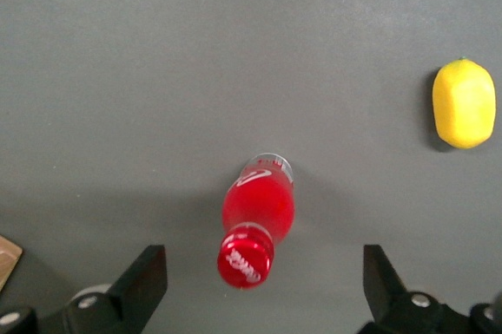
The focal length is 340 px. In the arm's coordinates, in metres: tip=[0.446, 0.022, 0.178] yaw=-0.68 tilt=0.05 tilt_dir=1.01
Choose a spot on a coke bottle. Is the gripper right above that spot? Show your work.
Coke bottle: pixel (259, 209)
Going straight down, the gripper lands at: (262, 242)
Gap right in the image ≈ -0.004 m
Gap up in the image ≈ 0.005 m
Image right, in the arm's axes = (cos(yaw), sin(yaw)) = (cos(-0.68), sin(-0.68)) = (0.778, -0.629)
Image up, in the arm's axes = (-sin(yaw), cos(yaw)) = (0.629, 0.778)
Move = gap right × image right + gap up × image up = -0.004 × (0.778, -0.629) + 0.005 × (0.629, 0.778) = (0.000, 0.006) m
Goal = tip + move = (0.446, 0.022) + (0.000, 0.006) = (0.446, 0.028) m
Length of the move = √(0.000² + 0.006²) = 0.006 m
Lined up (within 0.02 m)? 0.006 < 0.02, so yes
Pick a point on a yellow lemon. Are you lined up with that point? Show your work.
Yellow lemon: pixel (464, 96)
Going straight down, the gripper lands at: (262, 242)
Gap right in the image ≈ 0.169 m
Gap up in the image ≈ 0.074 m
Image right, in the arm's axes = (cos(yaw), sin(yaw)) = (cos(-0.68), sin(-0.68)) = (0.778, -0.629)
Image up, in the arm's axes = (-sin(yaw), cos(yaw)) = (0.629, 0.778)
Move = gap right × image right + gap up × image up = 0.169 × (0.778, -0.629) + 0.074 × (0.629, 0.778) = (0.178, -0.049) m
Goal = tip + move = (0.446, 0.022) + (0.178, -0.049) = (0.624, -0.027) m
Length of the move = √(0.178² + (-0.049)²) = 0.185 m
Lined up (within 0.02 m)? 0.185 ≥ 0.02, so no
